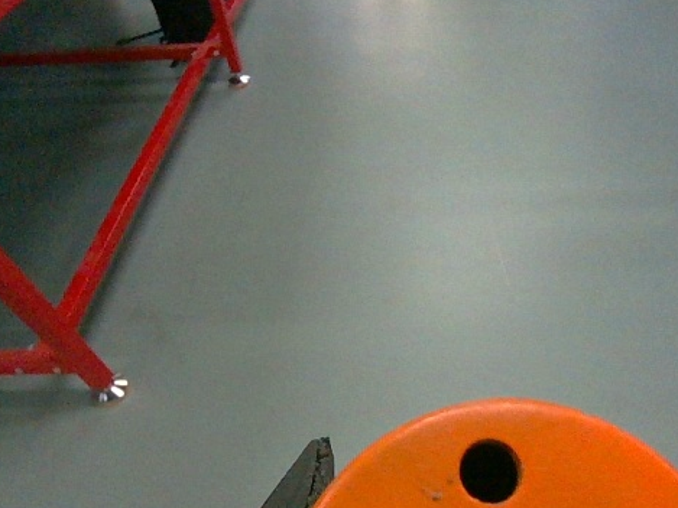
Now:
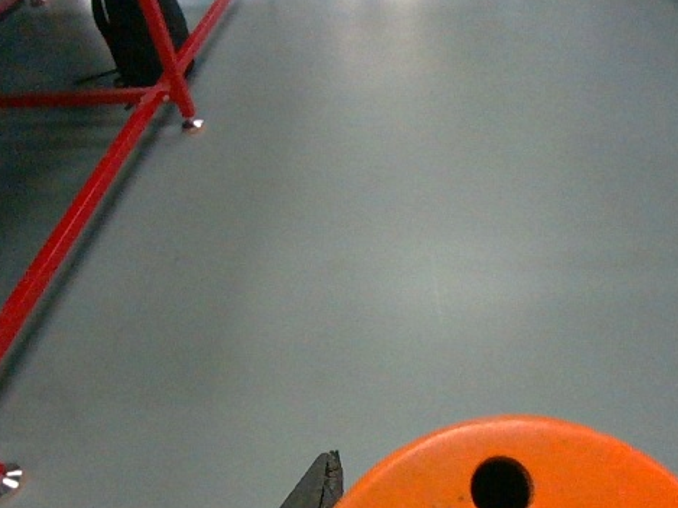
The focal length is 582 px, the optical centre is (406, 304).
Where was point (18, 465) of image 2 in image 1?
[122, 376]
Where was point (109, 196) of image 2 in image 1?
[167, 146]
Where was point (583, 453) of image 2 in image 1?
on the gripper
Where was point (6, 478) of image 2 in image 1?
[114, 386]
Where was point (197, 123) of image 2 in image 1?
[243, 78]
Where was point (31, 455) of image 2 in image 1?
[131, 368]
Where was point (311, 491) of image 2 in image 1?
on the gripper
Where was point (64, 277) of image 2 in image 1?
[136, 217]
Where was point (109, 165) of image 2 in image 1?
[173, 112]
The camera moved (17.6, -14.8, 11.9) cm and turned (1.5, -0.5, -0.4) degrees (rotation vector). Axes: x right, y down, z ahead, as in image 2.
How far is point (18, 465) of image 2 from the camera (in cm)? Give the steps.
In image 1: (122, 376)
Lens distortion: small
With the camera's turn undone = (122, 376) rotated by (-1.5, 0.5, 0.4) degrees = (127, 389)
Shift in x = 127 - 18 = 109 px
Pixels from centre = 127 - 406 = -279 px
Depth = (focal length × move right - pixels from centre × move ahead) / shift = (582 × 17.6 - (-279) × 11.9) / 109 = (10243.2 - (-3320.1)) / 109 = 13563.3 / 109 = 124.4 cm
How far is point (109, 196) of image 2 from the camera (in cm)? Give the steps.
In image 1: (167, 146)
Lens distortion: small
With the camera's turn undone = (167, 146) rotated by (-1.5, 0.5, 0.4) degrees = (176, 161)
Shift in x = 176 - 109 = 67 px
Pixels from centre = 176 - 406 = -230 px
Depth = (focal length × move right - pixels from centre × move ahead) / shift = (582 × 17.6 - (-230) × 11.9) / 67 = (10243.2 - (-2737)) / 67 = 12980.2 / 67 = 193.7 cm
